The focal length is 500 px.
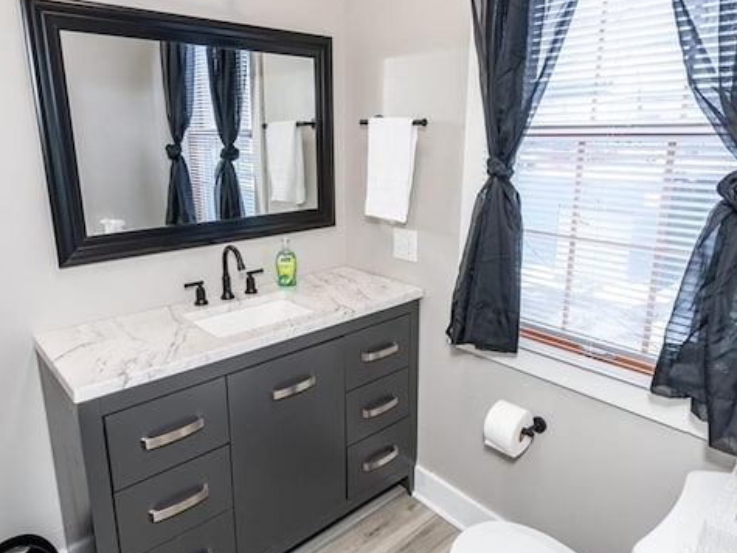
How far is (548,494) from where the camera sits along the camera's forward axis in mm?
1802

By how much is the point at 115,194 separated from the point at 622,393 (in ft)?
5.76

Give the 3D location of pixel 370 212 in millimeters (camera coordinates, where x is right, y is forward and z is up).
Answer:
(5, 2120, 277)

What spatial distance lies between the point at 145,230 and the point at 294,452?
0.95m

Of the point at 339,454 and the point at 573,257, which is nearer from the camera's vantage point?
the point at 573,257

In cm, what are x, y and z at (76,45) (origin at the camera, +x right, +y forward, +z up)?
(-92, 153, 73)

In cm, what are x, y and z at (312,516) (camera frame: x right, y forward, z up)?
(-21, 191, -90)

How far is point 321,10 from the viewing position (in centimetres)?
211

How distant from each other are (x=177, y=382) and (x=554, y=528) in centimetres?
139

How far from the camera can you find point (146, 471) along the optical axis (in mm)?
1414

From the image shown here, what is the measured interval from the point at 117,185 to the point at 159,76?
41cm

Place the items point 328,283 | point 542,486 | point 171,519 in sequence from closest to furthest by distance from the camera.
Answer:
point 171,519
point 542,486
point 328,283

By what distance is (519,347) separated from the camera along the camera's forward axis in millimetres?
1776

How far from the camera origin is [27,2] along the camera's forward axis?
142 centimetres

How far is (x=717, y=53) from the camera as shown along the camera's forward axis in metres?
1.17

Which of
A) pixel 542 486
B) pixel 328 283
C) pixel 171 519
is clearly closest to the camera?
pixel 171 519

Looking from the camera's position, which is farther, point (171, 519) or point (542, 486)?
point (542, 486)

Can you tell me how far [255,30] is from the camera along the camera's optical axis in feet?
6.24

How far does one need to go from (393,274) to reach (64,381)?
4.31 feet

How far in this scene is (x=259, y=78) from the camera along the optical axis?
1.97 meters

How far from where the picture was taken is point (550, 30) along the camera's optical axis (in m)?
1.49

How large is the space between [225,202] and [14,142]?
71cm
